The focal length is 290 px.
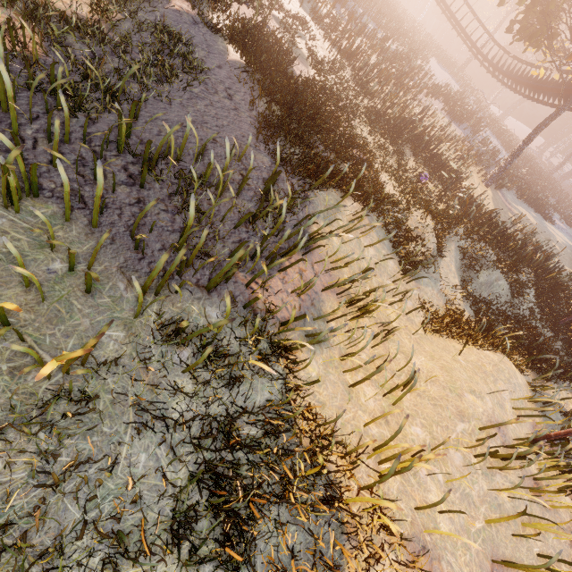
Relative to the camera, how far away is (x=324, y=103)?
11.7m

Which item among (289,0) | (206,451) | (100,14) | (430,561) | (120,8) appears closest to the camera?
(206,451)

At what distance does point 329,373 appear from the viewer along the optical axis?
6.00 m

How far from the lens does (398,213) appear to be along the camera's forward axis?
10.5 m

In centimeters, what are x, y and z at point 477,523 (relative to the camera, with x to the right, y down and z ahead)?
(367, 454, 547)

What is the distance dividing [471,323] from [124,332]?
1178cm

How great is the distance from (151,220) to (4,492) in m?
3.77

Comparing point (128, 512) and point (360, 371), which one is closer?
point (128, 512)

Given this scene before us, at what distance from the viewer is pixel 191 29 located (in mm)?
8961

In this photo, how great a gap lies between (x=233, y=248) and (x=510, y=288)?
1463 centimetres

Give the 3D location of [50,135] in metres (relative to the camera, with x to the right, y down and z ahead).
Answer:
(-3.69, -2.36, 4.48)

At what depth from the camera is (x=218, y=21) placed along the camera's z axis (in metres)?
10.3

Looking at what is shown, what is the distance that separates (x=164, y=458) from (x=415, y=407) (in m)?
5.62

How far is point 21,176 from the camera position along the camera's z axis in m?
4.07

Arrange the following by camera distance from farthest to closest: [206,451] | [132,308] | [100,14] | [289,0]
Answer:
[289,0] > [100,14] > [132,308] > [206,451]

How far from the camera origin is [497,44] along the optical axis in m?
29.3

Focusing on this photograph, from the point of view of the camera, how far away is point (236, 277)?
524cm

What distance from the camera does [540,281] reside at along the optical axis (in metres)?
14.6

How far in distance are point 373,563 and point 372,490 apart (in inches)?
34.6

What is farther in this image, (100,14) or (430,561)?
(100,14)

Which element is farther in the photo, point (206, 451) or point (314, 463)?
point (314, 463)

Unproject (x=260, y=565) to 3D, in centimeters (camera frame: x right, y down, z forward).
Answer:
(-33, 364, 373)

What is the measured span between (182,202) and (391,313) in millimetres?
6740
